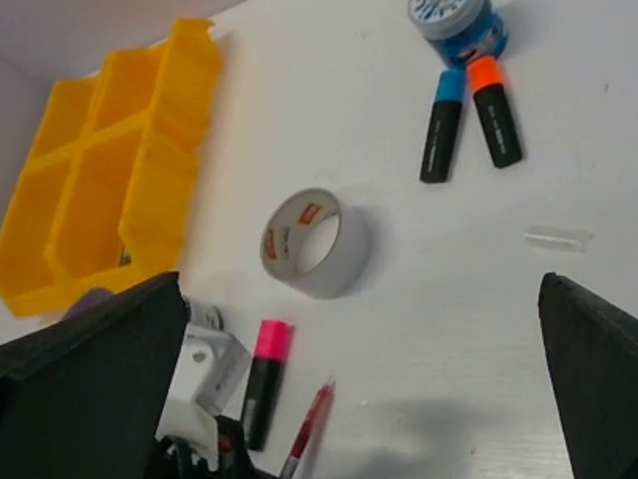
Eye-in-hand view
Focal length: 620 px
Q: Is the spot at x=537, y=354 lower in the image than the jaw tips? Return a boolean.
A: True
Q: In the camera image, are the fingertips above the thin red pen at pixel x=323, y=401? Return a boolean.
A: True
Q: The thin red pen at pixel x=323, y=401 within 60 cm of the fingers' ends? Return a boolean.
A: True
